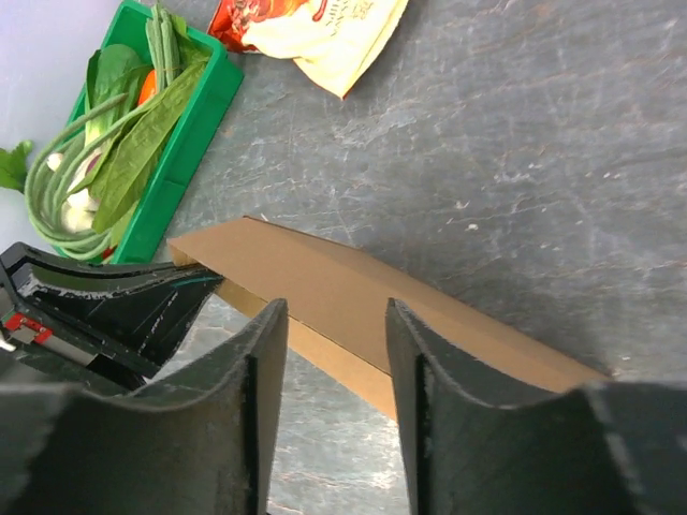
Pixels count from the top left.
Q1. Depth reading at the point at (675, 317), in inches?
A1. Around 12.6 in.

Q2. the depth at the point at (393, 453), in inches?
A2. Around 16.2 in.

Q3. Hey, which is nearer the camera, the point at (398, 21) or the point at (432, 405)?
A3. The point at (432, 405).

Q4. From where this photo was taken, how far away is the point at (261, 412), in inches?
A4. Around 3.8 in.

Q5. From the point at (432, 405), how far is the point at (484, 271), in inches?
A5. Around 13.2 in.

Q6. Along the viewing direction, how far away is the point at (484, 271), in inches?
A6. Around 15.4 in.

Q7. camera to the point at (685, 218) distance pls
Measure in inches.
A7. Around 12.8 in.

